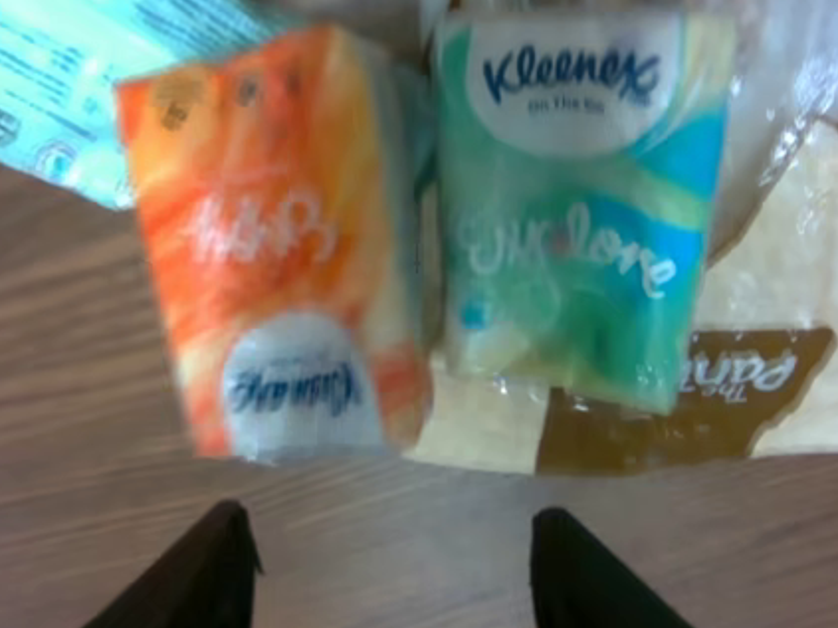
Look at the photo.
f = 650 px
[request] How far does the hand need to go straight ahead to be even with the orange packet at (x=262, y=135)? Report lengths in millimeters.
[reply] 40
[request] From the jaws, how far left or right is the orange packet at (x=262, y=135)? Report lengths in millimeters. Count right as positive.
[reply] -25
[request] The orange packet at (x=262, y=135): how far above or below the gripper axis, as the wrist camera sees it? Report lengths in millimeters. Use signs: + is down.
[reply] -51
